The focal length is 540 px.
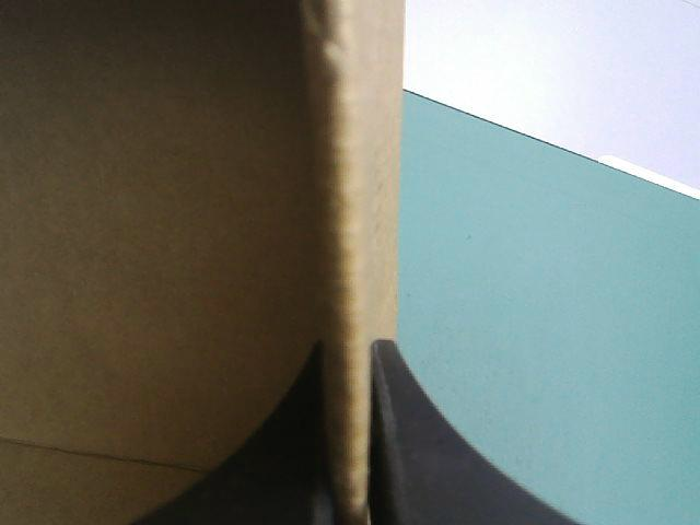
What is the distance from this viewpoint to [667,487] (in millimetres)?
450

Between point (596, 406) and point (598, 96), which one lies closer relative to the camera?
point (596, 406)

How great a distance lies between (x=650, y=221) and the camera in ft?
1.842

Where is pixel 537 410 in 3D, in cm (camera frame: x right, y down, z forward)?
(15.6, 14.3, 44.8)

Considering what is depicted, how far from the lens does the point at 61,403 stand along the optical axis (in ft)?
0.655

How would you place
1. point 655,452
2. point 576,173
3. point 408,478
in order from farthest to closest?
point 576,173, point 655,452, point 408,478

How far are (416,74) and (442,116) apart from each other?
53mm

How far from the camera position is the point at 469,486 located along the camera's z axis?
6.8 centimetres

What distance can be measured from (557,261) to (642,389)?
13.1 centimetres

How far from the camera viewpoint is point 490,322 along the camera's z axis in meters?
0.470

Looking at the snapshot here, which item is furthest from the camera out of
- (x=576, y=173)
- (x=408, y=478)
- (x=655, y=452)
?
(x=576, y=173)

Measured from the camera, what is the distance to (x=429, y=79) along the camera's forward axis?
1.842ft

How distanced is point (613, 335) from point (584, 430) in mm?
95

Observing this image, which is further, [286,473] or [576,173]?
[576,173]

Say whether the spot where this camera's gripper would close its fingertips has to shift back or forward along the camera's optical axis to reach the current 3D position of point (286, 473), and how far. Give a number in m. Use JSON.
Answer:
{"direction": "back", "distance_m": 0.052}

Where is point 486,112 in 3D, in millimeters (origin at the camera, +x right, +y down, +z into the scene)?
(143, -130, 563)

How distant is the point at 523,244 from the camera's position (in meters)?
0.512

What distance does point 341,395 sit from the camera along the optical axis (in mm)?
92

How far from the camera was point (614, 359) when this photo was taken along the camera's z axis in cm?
48.6

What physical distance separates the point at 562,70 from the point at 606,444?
387 millimetres

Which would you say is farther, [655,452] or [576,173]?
[576,173]

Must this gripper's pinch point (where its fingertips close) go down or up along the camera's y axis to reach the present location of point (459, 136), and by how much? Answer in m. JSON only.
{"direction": "up", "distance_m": 0.134}

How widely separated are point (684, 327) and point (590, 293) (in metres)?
0.100

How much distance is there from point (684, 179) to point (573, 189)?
141mm

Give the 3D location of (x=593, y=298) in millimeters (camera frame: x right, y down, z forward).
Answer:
(228, 57, 507)

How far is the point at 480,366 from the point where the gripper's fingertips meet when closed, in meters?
0.355

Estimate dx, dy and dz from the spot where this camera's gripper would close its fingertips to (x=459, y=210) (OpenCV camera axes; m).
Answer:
(0.103, -0.057, 0.387)
